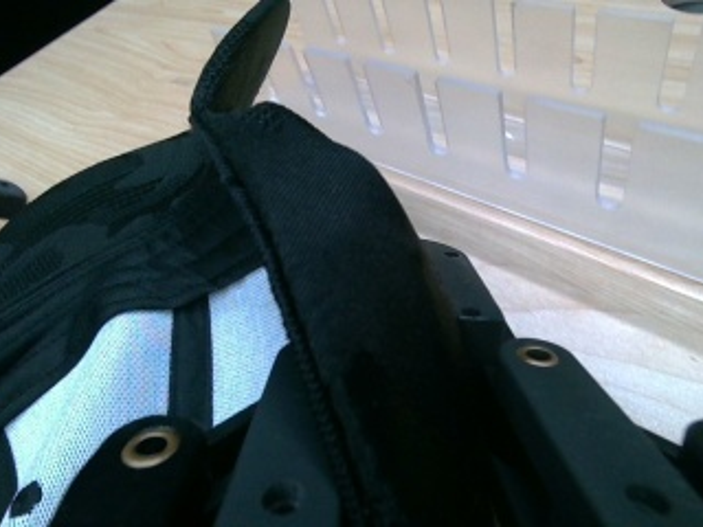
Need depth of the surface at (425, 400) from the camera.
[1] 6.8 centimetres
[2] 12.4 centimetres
[1]
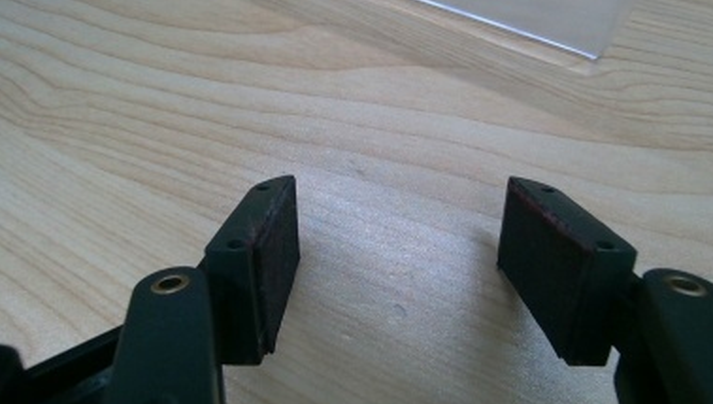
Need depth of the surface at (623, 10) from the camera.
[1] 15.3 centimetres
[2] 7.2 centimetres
[1]
